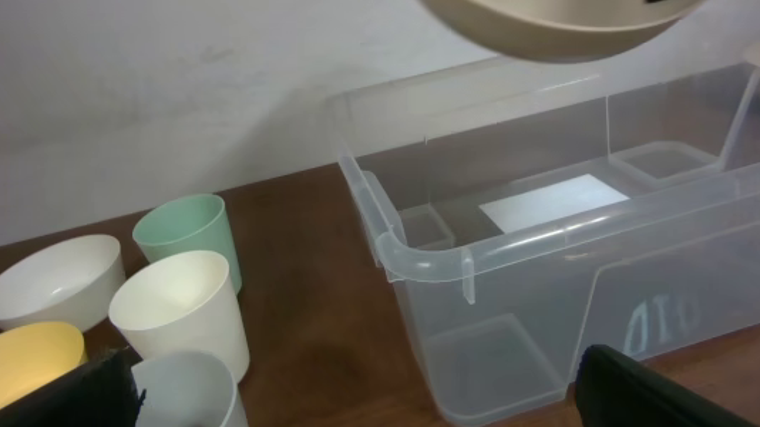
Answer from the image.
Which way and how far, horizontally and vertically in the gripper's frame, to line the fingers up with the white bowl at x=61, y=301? Left: 0.248 m, down: 0.163 m
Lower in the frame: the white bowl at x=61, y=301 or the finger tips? The finger tips
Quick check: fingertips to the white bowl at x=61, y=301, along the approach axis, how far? 0.234 m
